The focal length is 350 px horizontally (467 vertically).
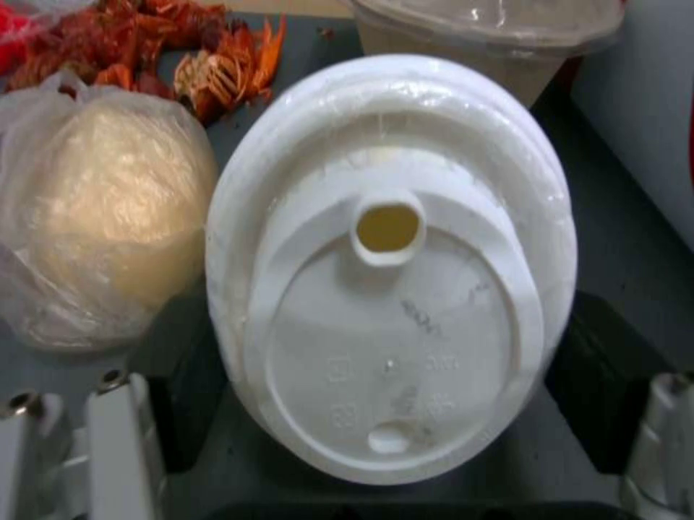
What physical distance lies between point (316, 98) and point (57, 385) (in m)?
0.134

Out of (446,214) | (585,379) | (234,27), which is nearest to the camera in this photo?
(446,214)

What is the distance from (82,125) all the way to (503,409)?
15.4cm

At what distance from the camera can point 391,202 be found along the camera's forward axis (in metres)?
0.063

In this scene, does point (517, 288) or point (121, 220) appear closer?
point (517, 288)

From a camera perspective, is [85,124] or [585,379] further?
[85,124]

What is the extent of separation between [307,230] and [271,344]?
2.4cm

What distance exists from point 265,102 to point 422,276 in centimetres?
22.4

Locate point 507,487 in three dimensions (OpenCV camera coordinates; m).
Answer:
(0.049, 0.053, 0.107)

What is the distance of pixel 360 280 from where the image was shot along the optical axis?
70 mm

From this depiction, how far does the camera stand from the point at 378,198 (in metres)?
0.062

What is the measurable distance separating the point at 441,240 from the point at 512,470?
0.246ft

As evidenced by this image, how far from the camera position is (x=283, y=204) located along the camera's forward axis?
0.069 meters

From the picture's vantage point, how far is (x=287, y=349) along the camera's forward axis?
0.257 ft

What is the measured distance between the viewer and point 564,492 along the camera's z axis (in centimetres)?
10.6

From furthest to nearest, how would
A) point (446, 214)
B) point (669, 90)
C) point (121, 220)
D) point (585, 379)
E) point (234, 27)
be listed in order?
point (234, 27)
point (669, 90)
point (121, 220)
point (585, 379)
point (446, 214)

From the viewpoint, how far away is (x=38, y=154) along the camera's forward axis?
0.390 feet

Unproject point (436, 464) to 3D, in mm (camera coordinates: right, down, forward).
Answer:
(23, 41, 92)

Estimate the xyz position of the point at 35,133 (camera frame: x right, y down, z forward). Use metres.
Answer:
(-0.110, -0.033, 0.122)

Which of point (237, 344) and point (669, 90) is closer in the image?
point (237, 344)

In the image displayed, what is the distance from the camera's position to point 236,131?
23.7 cm

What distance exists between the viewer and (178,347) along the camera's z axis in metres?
0.084

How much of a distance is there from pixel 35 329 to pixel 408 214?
137mm
